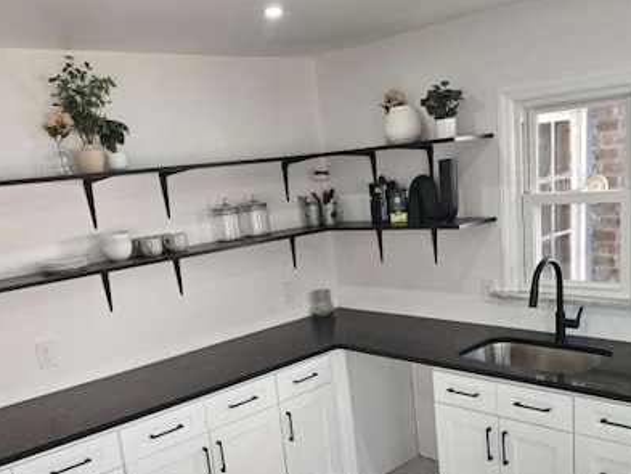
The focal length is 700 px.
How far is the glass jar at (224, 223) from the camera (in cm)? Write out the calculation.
Endpoints: (224, 200), (224, 242)
Real span: about 21.9 cm
Span in the image = 242 - 200 = 42 px
Distance = focal length * real span / span in the image = 700 * 21.9 / 42 = 365.0 cm
